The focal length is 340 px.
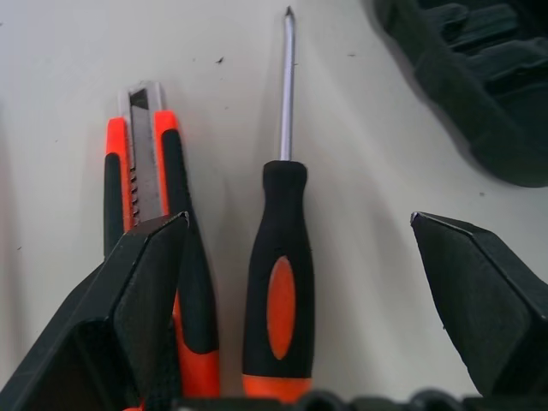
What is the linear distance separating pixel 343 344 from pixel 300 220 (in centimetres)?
4.5

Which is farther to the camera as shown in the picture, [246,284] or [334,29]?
[334,29]

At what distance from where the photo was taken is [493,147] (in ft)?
0.43

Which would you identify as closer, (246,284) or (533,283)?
(533,283)

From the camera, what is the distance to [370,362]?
112 mm

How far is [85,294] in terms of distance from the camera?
0.203 ft

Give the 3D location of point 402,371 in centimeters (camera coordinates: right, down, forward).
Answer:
(4.3, 5.5, 11.2)

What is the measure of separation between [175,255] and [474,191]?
4.68 inches

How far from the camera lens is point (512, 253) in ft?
0.23

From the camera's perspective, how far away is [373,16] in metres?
0.17

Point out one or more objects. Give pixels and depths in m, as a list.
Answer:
- slim orange-and-black-handled screwdriver (278,283): 0.112 m

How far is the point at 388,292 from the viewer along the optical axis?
0.398 ft

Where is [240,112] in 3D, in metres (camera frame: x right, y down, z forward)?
(-0.014, -0.041, 0.146)

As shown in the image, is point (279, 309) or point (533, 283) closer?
point (533, 283)

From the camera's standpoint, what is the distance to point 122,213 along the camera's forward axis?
121mm

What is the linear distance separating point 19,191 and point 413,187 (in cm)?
15.4

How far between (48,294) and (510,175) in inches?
7.00

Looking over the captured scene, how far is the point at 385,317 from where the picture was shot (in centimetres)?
11.8
